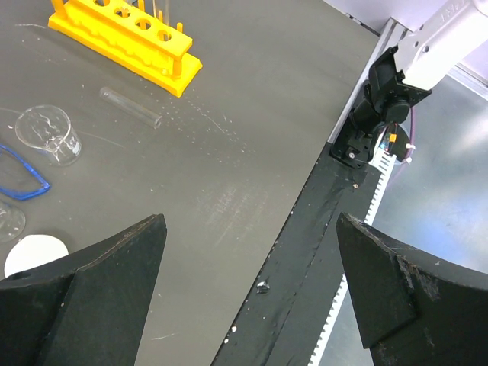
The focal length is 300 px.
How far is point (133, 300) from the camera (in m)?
0.110
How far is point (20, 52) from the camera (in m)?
0.446
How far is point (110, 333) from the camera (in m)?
0.093
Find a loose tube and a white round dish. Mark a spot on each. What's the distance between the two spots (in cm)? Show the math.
Loose tube: at (129, 107), depth ≈ 45.7 cm
White round dish: at (33, 252), depth ≈ 34.9 cm
Difference across the image ≈ 21.0 cm
Depth difference = 45.7 - 34.9 = 10.8 cm
Total distance = √(difference across the image² + depth difference²) = √(21.0² + 10.8²) = 23.6 cm
